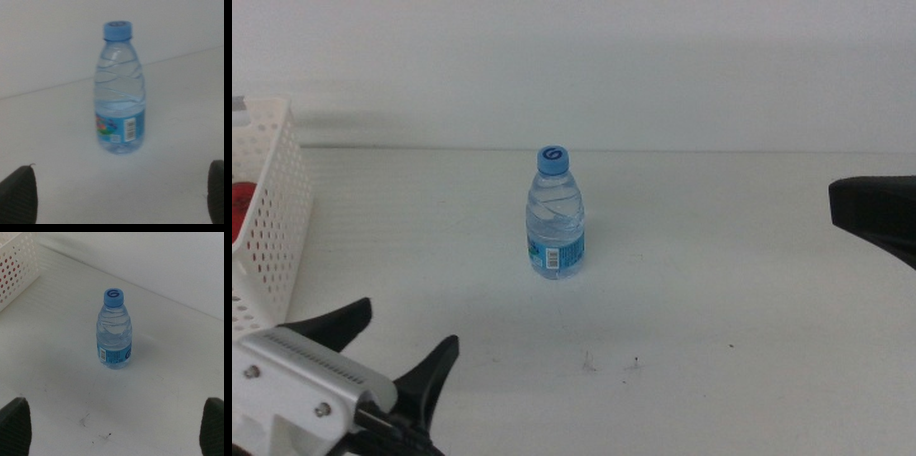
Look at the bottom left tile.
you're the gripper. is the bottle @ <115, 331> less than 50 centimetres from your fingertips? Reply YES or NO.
YES.
